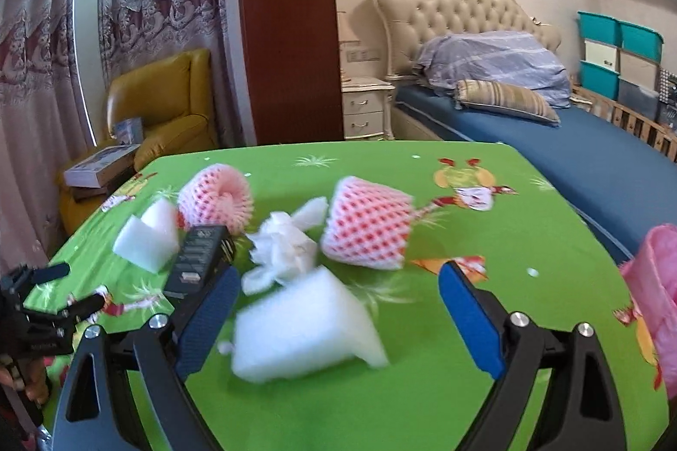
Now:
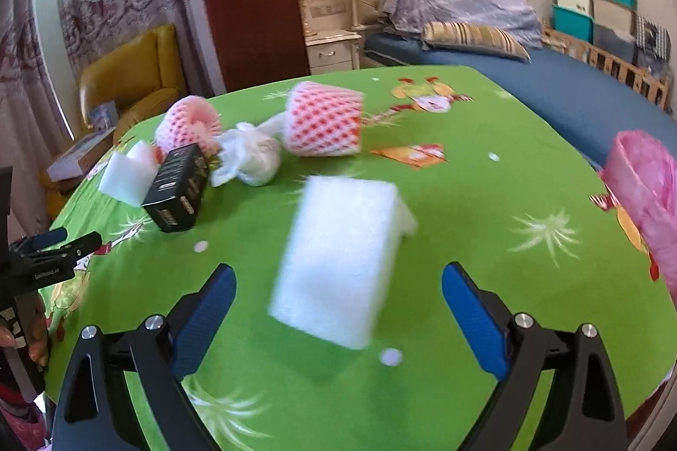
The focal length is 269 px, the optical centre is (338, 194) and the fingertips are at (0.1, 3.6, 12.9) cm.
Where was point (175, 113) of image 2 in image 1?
[202, 185]
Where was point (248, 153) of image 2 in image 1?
[285, 263]
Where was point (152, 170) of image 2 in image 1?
[173, 240]
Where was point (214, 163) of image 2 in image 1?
[240, 242]
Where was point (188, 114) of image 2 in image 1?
[216, 187]
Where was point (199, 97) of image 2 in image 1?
[229, 164]
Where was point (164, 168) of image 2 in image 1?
[187, 250]
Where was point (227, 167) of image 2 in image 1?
[260, 272]
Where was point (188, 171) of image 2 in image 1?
[213, 262]
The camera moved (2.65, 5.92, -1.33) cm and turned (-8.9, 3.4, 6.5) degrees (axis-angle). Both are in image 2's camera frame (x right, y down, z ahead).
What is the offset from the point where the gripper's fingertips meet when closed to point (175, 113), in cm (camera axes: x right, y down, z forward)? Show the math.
In image 1: (202, 185)
Lens distortion: too large to triangulate
Estimated depth ~ 24.5 cm
Right of the camera ~ -17.9 cm
Down from the camera ~ -8.8 cm
From the fingertips = (right, down, depth) - fingertips = (-17.9, -8.8, 24.5) - (0.1, 3.6, 12.9) = (-18.0, -12.4, 11.6) cm
Between the fingers? no
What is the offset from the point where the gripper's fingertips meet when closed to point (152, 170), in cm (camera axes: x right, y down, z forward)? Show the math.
In image 1: (173, 240)
Lens distortion: too large to triangulate
Estimated depth ~ 24.5 cm
Right of the camera ~ -20.7 cm
Down from the camera ~ -2.7 cm
From the fingertips = (right, down, depth) - fingertips = (-20.7, -2.7, 24.5) - (0.1, 3.6, 12.9) = (-20.8, -6.3, 11.6) cm
Between the fingers? no
